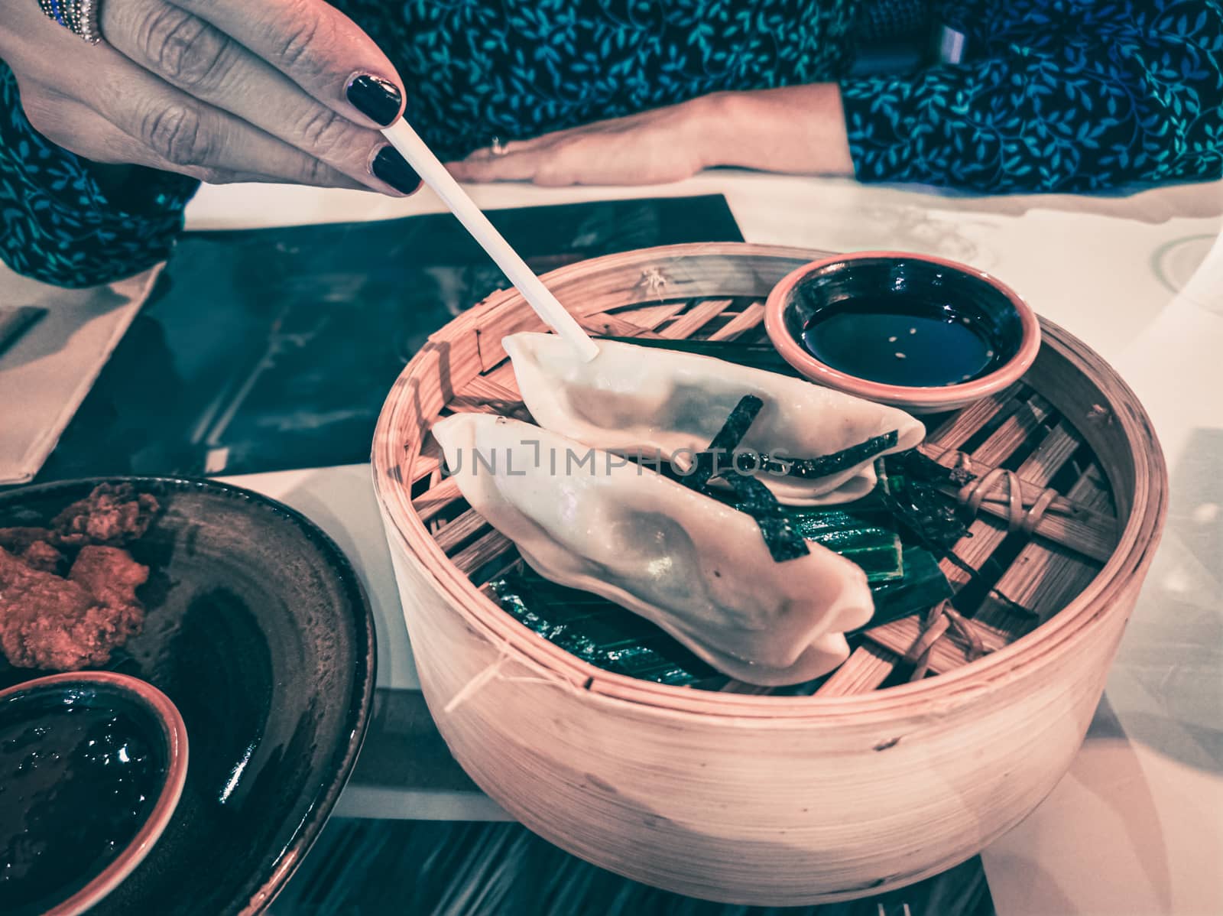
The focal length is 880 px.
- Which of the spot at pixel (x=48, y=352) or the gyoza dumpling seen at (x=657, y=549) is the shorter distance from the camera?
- I'd say the gyoza dumpling seen at (x=657, y=549).
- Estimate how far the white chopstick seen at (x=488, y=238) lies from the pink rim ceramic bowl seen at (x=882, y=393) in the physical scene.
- About 4.3 inches.
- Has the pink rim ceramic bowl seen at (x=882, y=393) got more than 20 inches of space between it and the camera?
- no
